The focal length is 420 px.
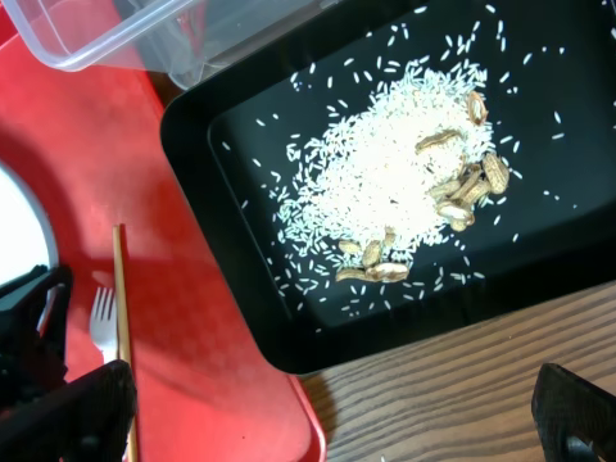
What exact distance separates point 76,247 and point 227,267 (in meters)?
0.152

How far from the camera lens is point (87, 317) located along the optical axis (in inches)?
13.86

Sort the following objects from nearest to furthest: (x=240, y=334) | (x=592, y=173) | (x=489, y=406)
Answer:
(x=592, y=173) → (x=489, y=406) → (x=240, y=334)

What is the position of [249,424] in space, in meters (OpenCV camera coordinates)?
(-0.045, 0.152, 0.331)

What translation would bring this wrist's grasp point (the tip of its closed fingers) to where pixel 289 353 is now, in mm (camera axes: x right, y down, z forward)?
(-18, 47, 185)

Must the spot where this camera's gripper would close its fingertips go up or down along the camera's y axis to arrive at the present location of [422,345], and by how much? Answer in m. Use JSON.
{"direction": "down", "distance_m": 0.044}

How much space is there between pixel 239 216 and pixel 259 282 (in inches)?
1.90

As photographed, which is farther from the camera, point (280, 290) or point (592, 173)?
point (280, 290)

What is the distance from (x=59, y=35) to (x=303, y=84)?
0.129 meters

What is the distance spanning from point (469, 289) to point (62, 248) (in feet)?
1.022

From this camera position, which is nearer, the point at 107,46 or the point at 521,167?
the point at 107,46

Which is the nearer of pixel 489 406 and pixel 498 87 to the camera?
pixel 498 87

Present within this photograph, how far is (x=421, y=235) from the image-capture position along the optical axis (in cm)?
26.0

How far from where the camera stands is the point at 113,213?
32.3 cm

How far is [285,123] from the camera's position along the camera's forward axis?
0.889 ft

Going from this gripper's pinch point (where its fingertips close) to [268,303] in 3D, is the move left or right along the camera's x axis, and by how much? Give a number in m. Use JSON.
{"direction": "left", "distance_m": 0.032}

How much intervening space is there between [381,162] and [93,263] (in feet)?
0.789

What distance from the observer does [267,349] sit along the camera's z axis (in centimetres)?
27.0

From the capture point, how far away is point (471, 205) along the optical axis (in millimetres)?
246

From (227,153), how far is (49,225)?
0.522 ft

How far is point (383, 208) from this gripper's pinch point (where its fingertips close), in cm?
18.0

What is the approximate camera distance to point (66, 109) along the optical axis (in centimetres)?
31.5

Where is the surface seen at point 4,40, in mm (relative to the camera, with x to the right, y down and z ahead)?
(-221, -139, 315)

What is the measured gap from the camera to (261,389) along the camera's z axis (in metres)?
0.321

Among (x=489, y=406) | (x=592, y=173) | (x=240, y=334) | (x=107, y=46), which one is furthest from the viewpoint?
(x=240, y=334)

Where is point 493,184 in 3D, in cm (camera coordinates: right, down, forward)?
(11.1, -2.8, 24.1)

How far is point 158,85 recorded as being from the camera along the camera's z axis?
290 millimetres
